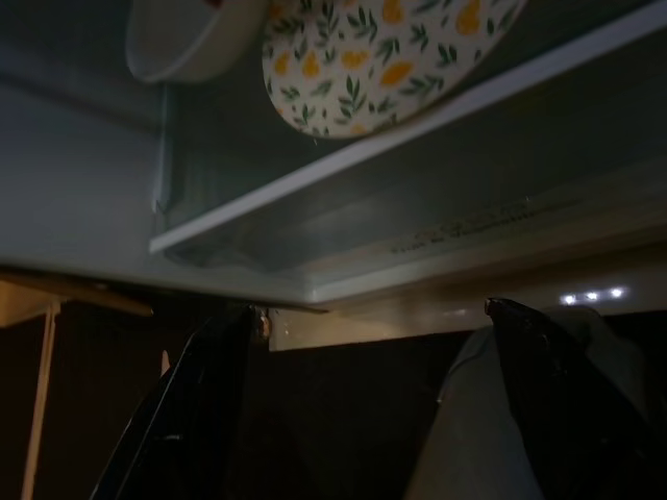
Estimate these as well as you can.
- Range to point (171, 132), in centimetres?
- 41.3 cm
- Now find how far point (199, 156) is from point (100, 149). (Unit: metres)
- 0.088 m
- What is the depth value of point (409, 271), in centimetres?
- 46.6 cm
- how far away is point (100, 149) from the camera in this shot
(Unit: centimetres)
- 36.3 cm
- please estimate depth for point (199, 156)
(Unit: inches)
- 16.4 in
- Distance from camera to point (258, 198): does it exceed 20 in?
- No
